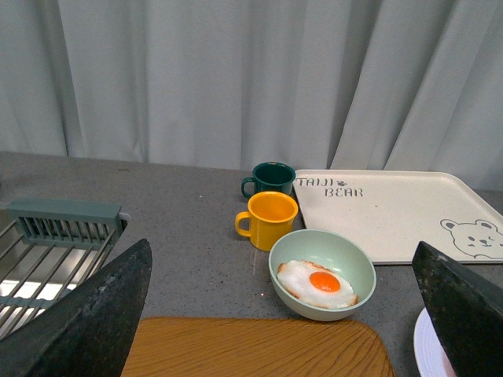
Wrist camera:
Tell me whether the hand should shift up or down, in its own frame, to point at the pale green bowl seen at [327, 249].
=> down
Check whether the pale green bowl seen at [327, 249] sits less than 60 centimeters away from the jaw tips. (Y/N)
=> Y
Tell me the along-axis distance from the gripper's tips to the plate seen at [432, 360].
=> 4.6 inches
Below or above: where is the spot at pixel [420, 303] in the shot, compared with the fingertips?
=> below
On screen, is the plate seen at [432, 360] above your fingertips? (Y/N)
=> N
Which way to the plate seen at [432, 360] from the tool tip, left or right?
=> right
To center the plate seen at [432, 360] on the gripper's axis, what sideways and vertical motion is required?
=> 7.2 inches right, 9.8 inches down
